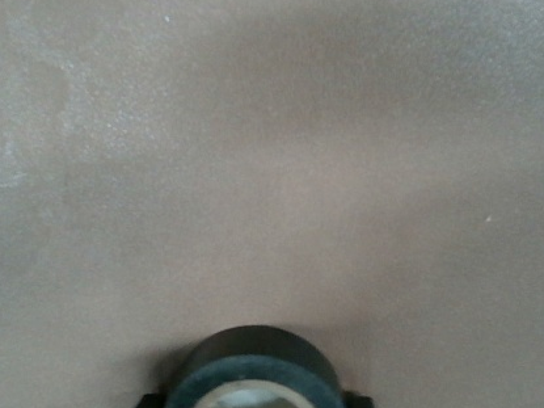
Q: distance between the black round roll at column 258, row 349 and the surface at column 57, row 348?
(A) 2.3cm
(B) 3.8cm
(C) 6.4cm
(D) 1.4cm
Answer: C
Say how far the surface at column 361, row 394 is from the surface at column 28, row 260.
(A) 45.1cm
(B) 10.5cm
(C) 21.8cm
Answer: B
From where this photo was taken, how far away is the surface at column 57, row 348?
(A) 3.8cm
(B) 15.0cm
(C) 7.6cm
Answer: B
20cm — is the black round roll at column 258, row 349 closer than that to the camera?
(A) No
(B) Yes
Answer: B
